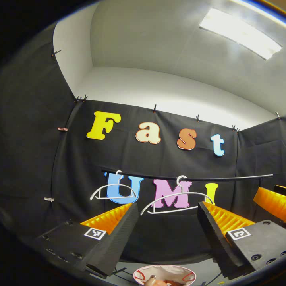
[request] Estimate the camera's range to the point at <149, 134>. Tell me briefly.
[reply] 116.2 cm, roughly.
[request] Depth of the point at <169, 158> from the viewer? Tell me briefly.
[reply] Approximately 109.9 cm.
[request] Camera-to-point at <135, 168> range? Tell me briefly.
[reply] Close to 104.3 cm.
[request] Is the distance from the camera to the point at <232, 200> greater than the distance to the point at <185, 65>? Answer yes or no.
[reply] no
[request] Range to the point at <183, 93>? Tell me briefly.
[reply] Roughly 182.9 cm.
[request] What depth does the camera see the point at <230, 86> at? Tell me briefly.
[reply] It's 174.9 cm away.
